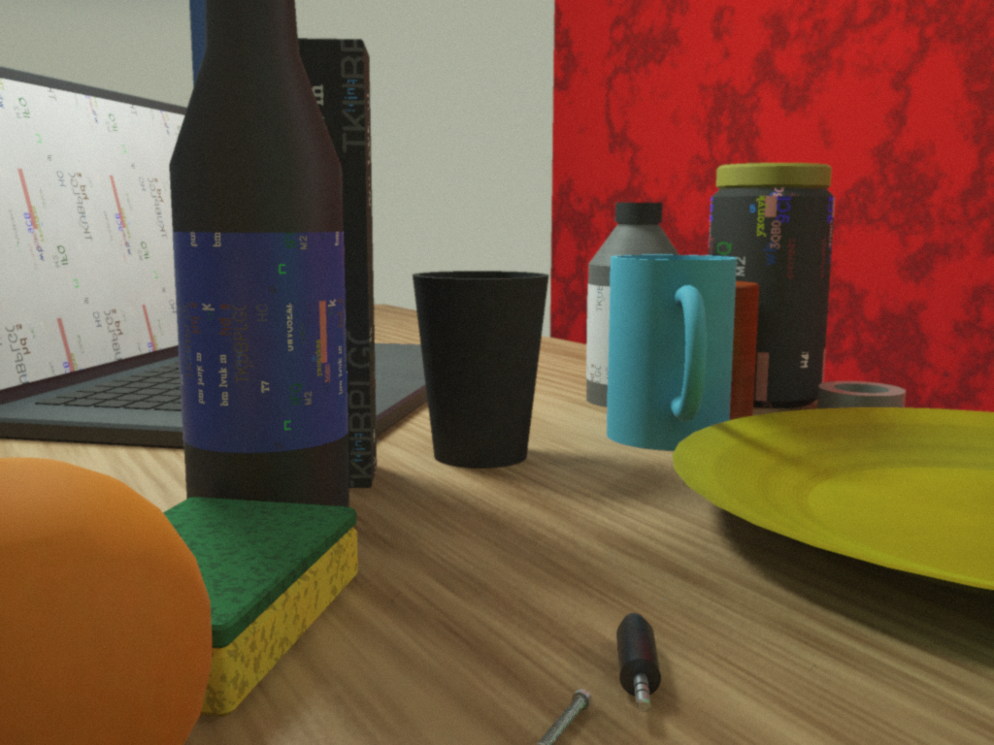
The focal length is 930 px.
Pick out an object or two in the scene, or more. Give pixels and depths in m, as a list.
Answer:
- laptop [104,272]: 0.653 m
- bolt [567,717]: 0.221 m

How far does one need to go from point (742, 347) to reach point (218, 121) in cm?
34.6

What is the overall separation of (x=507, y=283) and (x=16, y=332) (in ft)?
1.056

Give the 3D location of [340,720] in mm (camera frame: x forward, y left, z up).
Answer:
(226, 38, -84)

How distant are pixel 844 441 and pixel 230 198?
314mm

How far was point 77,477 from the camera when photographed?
17.5 cm

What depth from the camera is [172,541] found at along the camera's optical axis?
0.180 m

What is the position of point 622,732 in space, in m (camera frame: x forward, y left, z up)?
(0.221, -0.030, -0.085)

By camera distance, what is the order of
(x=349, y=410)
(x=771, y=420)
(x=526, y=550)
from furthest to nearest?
(x=771, y=420) > (x=349, y=410) > (x=526, y=550)

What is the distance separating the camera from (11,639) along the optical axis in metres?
0.146

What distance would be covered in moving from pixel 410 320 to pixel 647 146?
40.5 centimetres

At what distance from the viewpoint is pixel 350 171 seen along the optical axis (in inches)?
15.53

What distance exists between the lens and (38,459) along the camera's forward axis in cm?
18.5

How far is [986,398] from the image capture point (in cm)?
84.9

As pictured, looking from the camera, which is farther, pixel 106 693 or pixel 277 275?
pixel 277 275

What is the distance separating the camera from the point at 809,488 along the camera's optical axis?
40.5 cm

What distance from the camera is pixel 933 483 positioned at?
415 mm

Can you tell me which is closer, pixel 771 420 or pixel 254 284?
pixel 254 284
